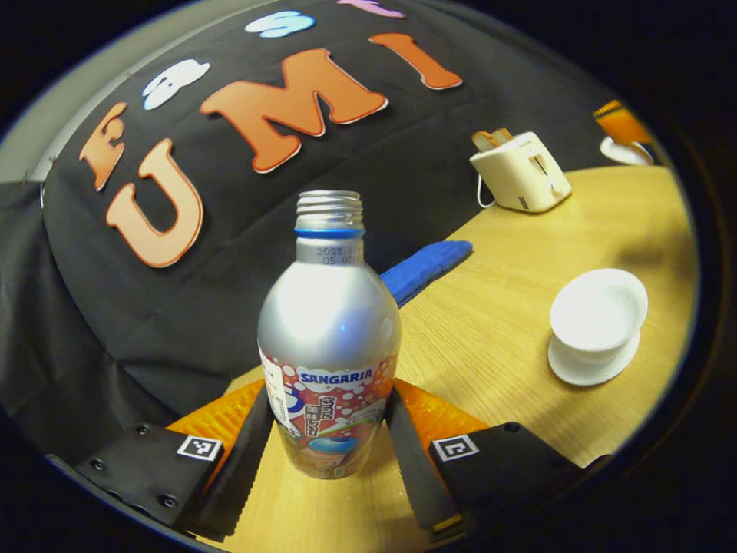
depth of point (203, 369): 0.50m.
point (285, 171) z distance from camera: 0.43m.
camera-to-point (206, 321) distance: 0.47m.
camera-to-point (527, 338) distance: 0.20m.
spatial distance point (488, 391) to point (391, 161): 0.50m.
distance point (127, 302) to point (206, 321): 0.25m.
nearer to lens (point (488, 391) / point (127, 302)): Point (488, 391).
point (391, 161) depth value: 0.48m.
